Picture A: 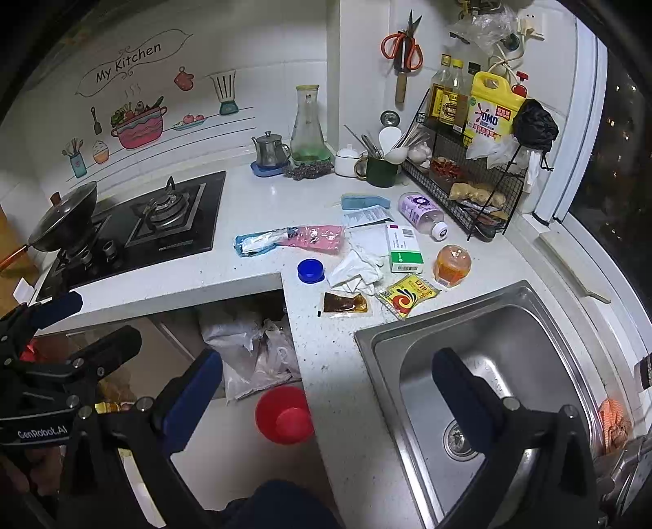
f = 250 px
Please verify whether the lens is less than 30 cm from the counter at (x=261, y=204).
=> no
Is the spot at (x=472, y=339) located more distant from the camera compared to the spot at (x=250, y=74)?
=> no
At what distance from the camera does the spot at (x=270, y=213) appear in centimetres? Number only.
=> 53.8
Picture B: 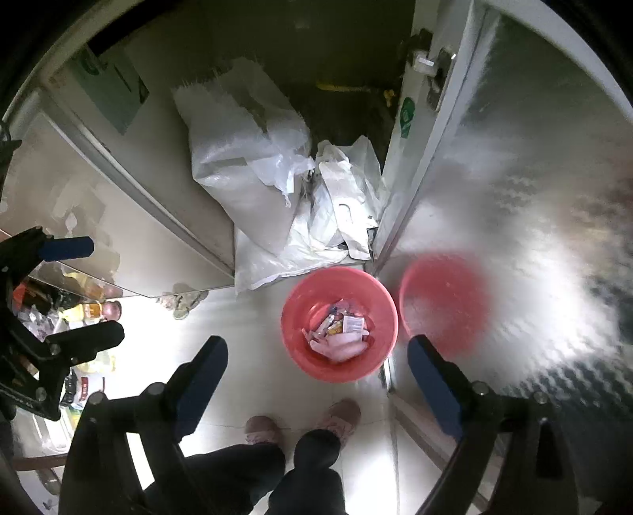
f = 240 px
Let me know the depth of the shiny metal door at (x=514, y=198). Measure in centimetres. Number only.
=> 10.6
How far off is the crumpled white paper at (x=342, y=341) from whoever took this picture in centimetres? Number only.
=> 59.4
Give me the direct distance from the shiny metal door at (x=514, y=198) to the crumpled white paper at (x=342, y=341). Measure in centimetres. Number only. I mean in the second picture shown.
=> 54.0
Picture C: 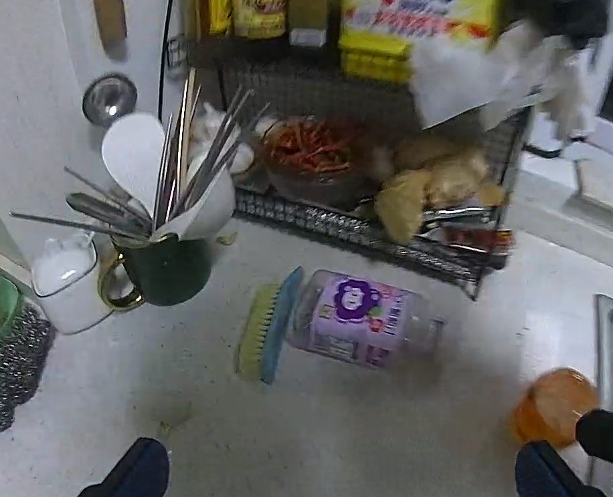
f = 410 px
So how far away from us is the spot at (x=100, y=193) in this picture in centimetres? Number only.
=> 35.9
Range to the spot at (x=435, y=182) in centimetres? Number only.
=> 36.3
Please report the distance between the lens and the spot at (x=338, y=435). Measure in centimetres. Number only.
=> 28.1
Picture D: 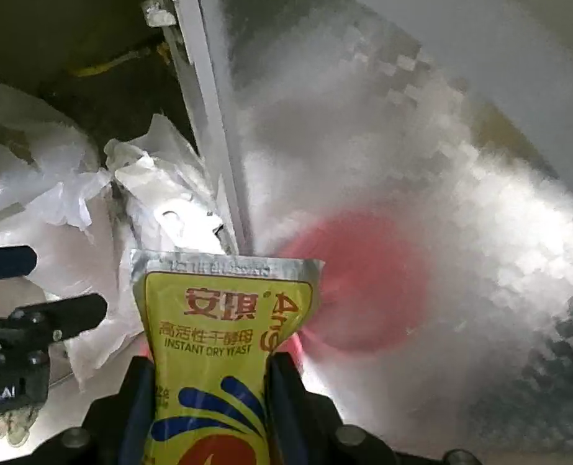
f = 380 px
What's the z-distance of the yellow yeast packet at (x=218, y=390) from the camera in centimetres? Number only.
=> 10.1
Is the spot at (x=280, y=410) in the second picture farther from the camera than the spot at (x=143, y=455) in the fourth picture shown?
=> yes
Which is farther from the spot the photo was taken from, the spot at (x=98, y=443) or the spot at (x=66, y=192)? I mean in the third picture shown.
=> spot at (x=66, y=192)
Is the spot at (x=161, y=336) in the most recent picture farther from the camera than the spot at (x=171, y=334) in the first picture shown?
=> no
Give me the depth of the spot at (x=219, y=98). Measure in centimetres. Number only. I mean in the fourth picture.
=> 26.0
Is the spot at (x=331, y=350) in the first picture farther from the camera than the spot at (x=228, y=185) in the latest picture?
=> no
